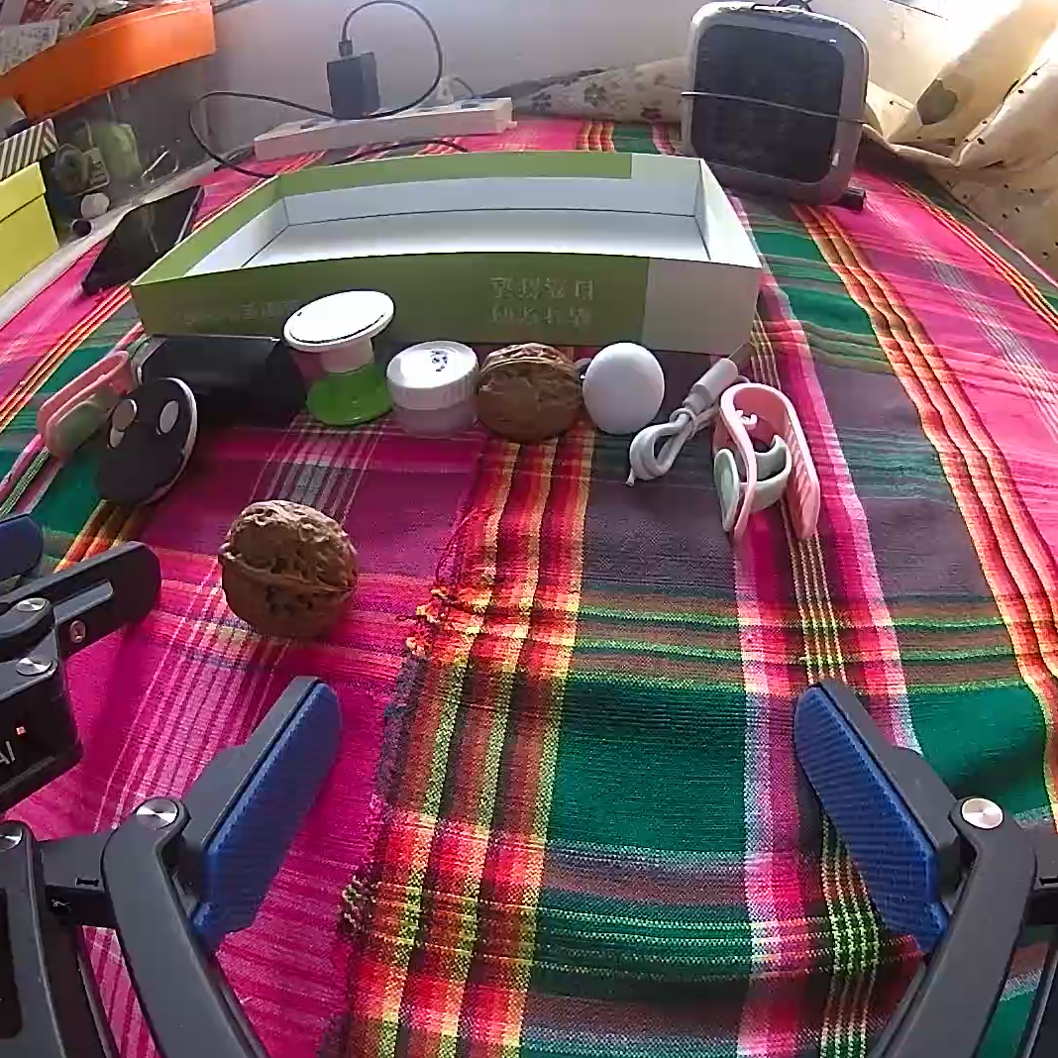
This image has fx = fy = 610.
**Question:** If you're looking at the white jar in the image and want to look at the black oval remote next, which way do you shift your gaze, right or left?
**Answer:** Left

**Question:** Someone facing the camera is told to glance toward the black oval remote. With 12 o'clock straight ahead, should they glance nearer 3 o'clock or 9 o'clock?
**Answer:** 3 o'clock

